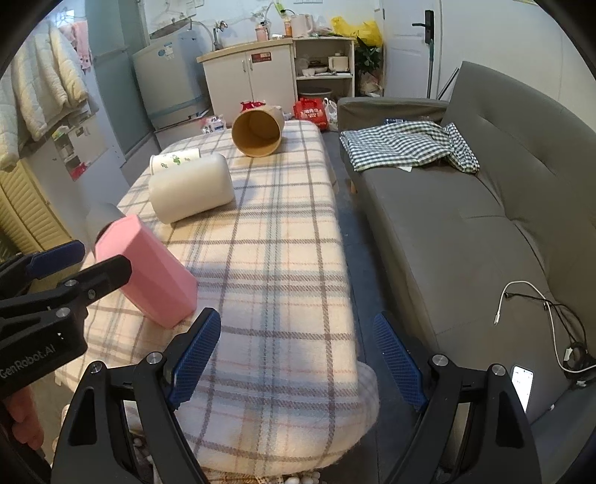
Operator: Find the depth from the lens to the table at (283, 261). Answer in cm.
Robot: 22.8
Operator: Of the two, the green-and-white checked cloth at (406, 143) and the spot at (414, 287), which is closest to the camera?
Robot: spot at (414, 287)
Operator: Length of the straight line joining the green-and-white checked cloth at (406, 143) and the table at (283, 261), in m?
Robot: 0.754
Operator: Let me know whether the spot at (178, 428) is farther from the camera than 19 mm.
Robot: yes
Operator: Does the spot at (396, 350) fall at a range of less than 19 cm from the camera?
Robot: yes
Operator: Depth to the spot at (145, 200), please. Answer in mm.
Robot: 335
